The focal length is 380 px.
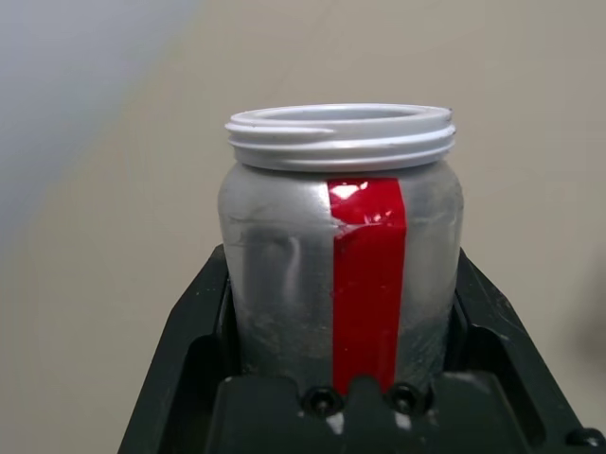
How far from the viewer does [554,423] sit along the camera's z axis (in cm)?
5.9

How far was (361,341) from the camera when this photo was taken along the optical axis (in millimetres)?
73

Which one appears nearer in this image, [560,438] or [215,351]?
[560,438]

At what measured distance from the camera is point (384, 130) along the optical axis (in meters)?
0.07

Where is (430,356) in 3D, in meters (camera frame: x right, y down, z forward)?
(0.027, 0.027, 0.080)

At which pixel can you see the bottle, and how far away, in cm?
(341, 254), 6.6 cm

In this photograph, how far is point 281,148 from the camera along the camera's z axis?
2.62 inches

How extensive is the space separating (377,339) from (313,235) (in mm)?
25

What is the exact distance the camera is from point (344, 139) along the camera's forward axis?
65 millimetres

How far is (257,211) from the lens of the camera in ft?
0.23

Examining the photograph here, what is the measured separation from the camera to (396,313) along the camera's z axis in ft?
0.24

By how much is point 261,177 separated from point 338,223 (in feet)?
0.06

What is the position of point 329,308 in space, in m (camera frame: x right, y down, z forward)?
(0.005, 0.015, 0.071)

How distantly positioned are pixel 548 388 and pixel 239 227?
2.47 inches

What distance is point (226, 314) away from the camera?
0.281ft

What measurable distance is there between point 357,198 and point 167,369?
0.05 metres
